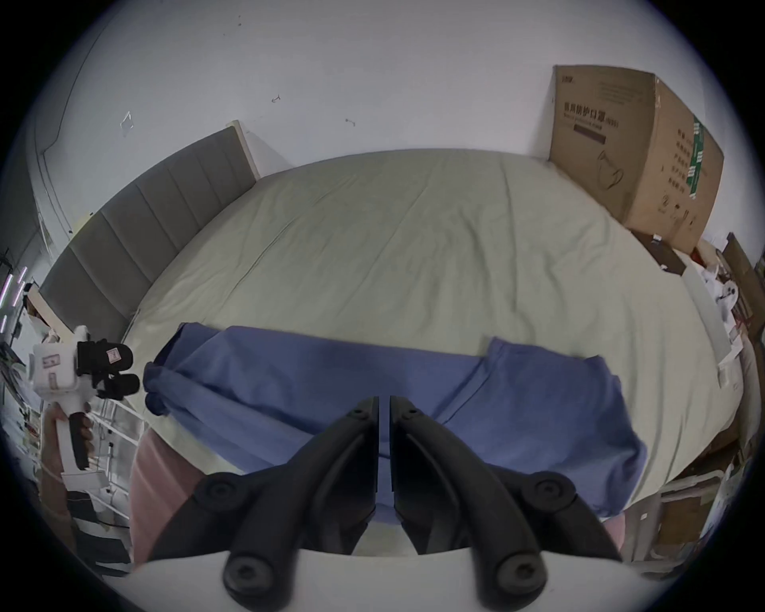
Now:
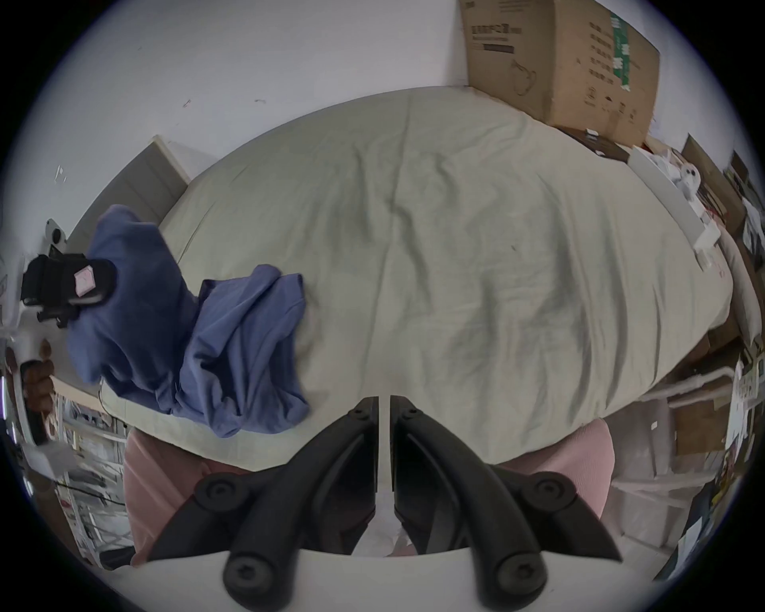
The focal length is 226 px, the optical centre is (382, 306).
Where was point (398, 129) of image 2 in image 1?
[502, 206]
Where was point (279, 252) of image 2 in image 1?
[394, 319]
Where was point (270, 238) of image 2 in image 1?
[381, 298]
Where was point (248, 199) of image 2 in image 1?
[342, 234]
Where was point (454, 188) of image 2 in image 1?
[563, 300]
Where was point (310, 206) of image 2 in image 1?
[428, 276]
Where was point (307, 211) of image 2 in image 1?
[425, 282]
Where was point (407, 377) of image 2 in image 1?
hidden
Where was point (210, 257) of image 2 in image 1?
[294, 289]
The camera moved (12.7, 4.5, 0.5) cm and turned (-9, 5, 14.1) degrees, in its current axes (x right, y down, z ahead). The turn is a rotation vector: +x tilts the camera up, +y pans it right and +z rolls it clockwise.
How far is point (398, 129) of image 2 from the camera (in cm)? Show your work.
Same point in image 1: (502, 206)
Lens distortion: too large to triangulate
Depth ≈ 39.6 cm
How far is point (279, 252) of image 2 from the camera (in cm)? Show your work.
Same point in image 1: (394, 319)
Lens distortion: too large to triangulate
Depth ≈ 27.3 cm
